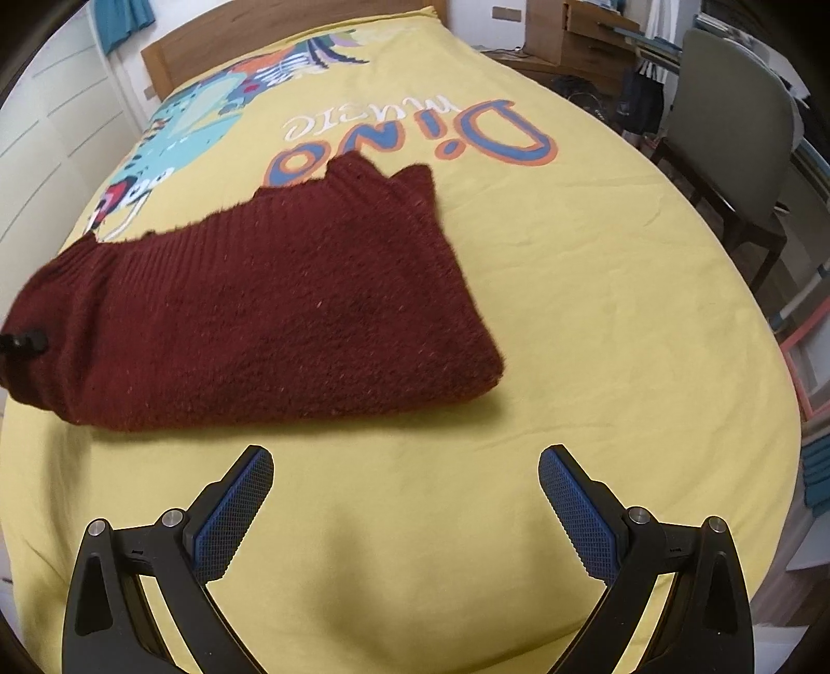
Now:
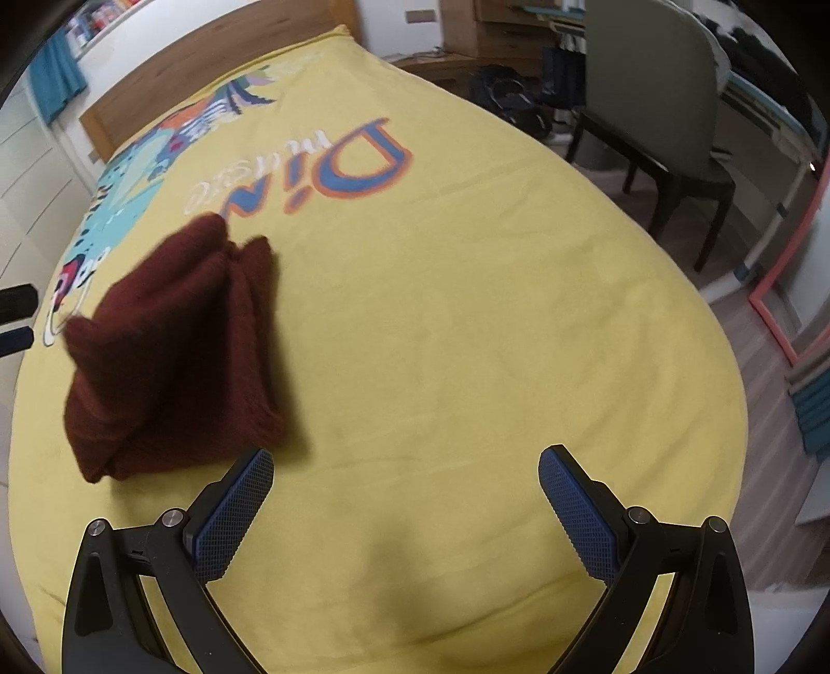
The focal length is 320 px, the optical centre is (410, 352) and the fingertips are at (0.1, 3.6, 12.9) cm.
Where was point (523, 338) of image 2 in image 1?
[684, 332]
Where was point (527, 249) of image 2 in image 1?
[674, 256]
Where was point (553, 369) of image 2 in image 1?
[704, 363]
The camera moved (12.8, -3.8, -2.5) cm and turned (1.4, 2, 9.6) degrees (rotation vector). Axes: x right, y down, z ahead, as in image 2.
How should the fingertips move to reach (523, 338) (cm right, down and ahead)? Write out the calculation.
Match in image 1: (684, 332)
Lens distortion: too large to triangulate
Estimated depth ~ 22.1 cm
Right of the camera ~ 8.1 cm
Down from the camera ~ -1.0 cm
From the fingertips = (right, down, depth) - fingertips = (8.1, -1.0, 22.1) - (0.1, 3.6, 12.9) = (8.0, -4.6, 9.2) cm
Between the fingers? no
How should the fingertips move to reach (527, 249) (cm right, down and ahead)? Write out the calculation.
Match in image 1: (674, 256)
Lens distortion: too large to triangulate
Estimated depth ~ 25.9 cm
Right of the camera ~ 10.3 cm
Down from the camera ~ -9.1 cm
From the fingertips = (right, down, depth) - fingertips = (10.3, -9.1, 25.9) - (0.1, 3.6, 12.9) = (10.2, -12.7, 13.0) cm
Between the fingers? no
